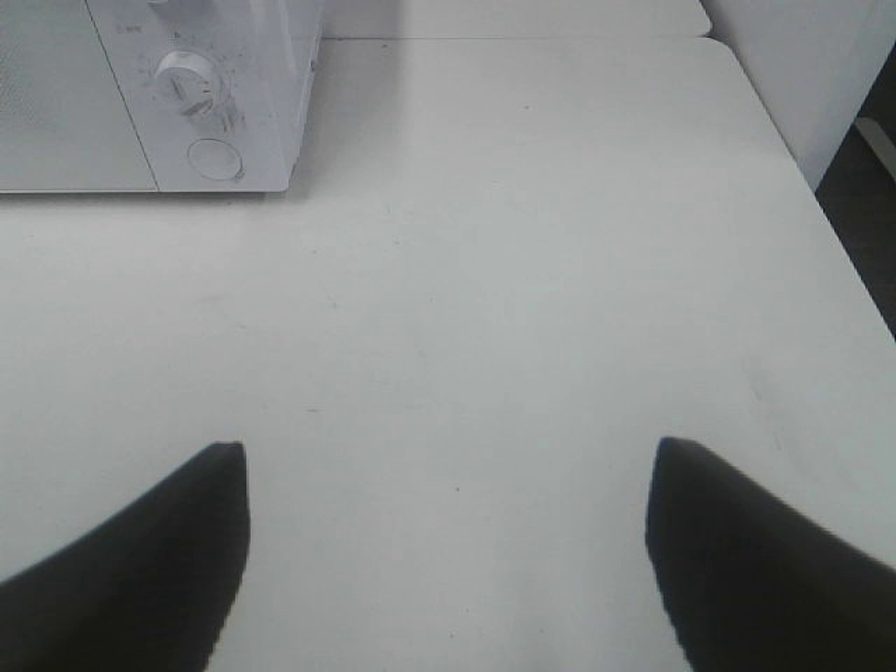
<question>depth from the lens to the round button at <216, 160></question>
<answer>The depth is 0.487 m.</answer>
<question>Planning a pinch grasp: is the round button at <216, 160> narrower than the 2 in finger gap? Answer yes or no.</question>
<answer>yes</answer>
